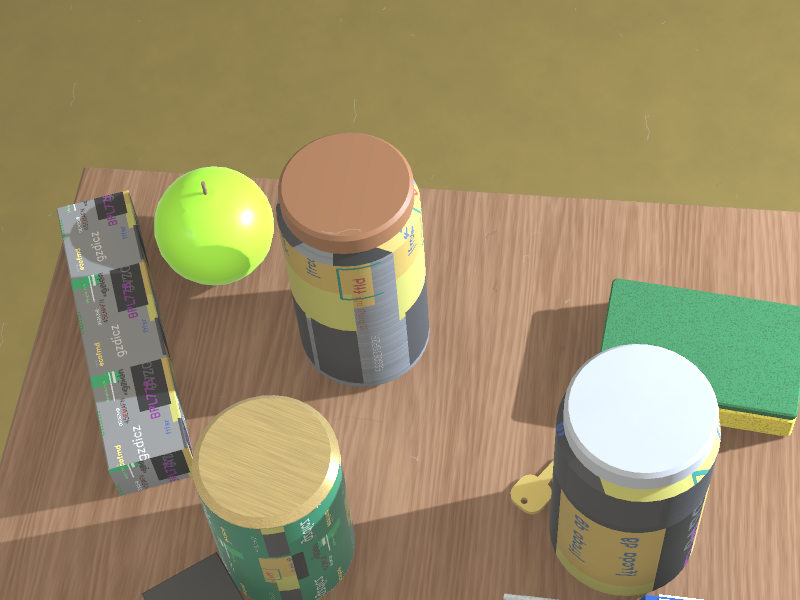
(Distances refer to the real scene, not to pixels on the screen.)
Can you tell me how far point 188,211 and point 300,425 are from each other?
0.625 ft

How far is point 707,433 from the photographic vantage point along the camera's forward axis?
730 millimetres

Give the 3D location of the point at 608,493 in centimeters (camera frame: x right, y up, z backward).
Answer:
(9.9, -9.2, -73.7)

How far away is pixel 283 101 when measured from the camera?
2.051 metres

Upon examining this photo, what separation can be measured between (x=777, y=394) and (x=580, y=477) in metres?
0.181

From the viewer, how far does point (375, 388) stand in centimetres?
91.6

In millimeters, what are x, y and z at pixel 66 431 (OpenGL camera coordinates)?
(-195, -77, -911)

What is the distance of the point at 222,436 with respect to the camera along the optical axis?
0.779 metres

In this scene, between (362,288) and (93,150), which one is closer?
(362,288)

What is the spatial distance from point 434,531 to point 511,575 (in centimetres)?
5.0

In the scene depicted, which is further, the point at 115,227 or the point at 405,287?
the point at 115,227

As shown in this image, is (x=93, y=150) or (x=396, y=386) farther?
(x=93, y=150)

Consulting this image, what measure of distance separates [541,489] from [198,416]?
0.672 feet

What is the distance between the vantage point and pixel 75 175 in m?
2.001

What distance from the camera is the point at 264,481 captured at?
76.4 centimetres

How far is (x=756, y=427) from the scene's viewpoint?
881 millimetres

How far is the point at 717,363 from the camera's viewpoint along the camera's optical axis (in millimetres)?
883
